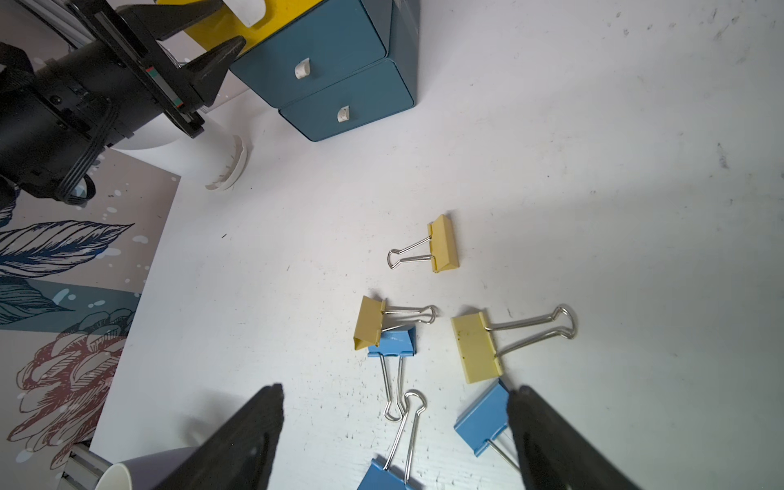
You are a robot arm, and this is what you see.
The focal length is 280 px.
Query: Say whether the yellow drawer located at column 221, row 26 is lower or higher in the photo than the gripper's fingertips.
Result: higher
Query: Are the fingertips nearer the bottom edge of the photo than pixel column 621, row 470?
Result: no
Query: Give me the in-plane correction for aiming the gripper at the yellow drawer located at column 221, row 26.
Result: left: 179mm, up: 147mm
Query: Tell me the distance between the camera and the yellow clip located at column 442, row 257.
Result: about 278mm
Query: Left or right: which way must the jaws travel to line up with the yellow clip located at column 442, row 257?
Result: right
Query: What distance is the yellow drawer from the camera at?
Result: about 281mm
